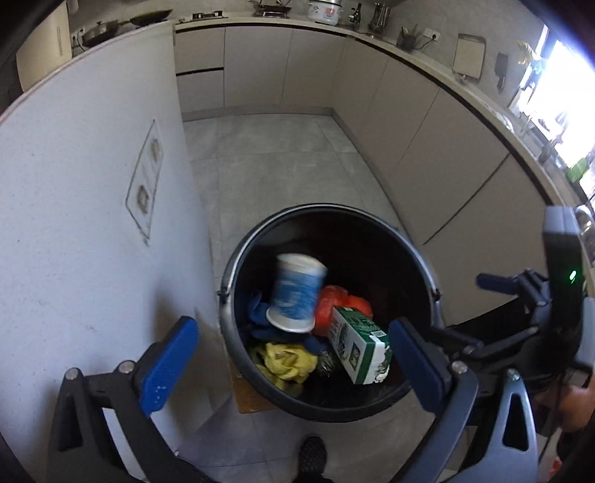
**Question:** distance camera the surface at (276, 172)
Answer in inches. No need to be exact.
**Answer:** 47 in

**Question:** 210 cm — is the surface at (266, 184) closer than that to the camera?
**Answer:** yes

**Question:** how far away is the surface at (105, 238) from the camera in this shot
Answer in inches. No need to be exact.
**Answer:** 6 in

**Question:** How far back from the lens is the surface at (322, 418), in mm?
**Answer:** 148 mm

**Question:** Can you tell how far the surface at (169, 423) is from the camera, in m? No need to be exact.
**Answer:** 0.17 m

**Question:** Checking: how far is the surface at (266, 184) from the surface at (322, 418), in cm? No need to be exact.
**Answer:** 112 cm

